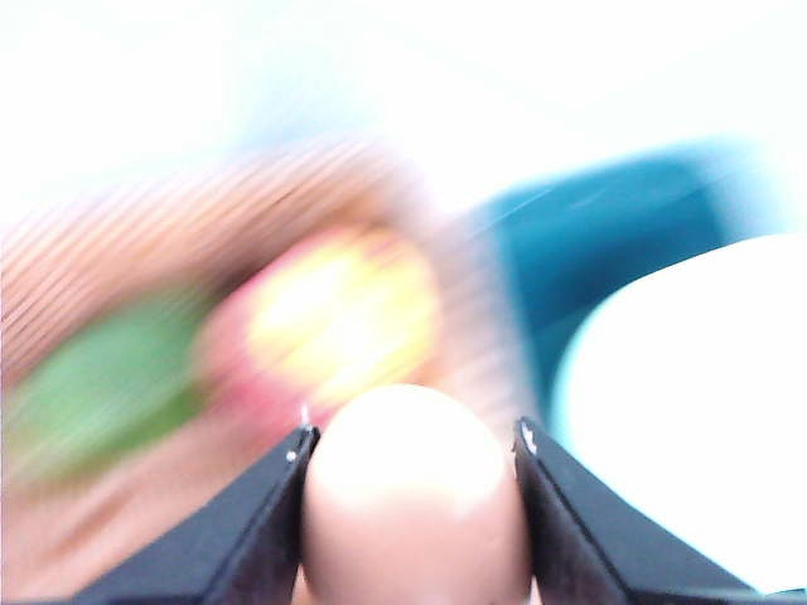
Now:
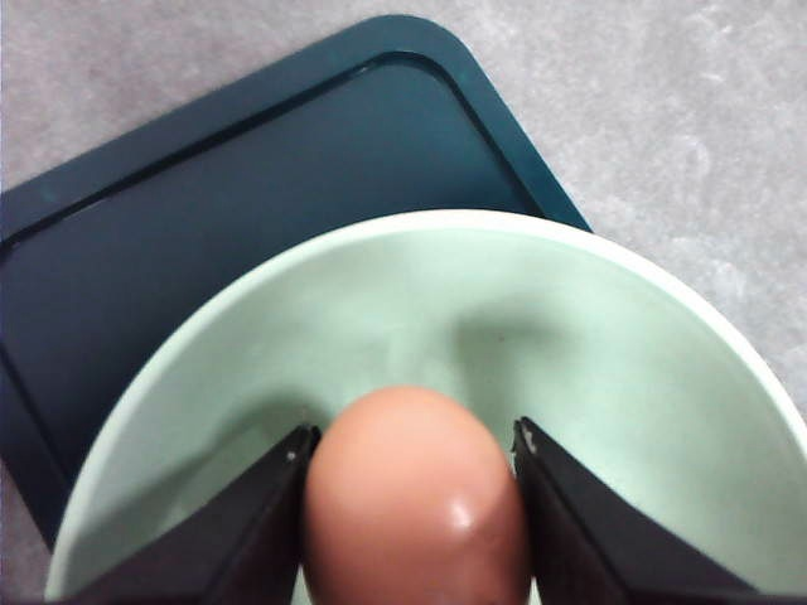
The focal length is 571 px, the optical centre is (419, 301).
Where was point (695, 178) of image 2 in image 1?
out of view
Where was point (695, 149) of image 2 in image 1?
out of view
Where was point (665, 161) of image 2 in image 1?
out of view
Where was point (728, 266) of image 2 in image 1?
out of view
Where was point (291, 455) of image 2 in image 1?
on the gripper
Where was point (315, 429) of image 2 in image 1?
on the gripper
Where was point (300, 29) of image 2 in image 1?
[646, 147]
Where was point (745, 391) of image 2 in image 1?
out of view
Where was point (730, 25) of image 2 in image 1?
out of view
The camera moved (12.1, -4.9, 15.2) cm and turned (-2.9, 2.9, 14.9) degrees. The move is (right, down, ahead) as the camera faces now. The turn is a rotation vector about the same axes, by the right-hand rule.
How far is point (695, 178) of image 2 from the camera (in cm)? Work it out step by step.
Same point in image 1: out of view, so can't triangulate
Depth ~ 18.1 cm
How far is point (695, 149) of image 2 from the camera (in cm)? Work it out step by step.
Same point in image 1: out of view, so can't triangulate
Depth ~ 18.4 cm
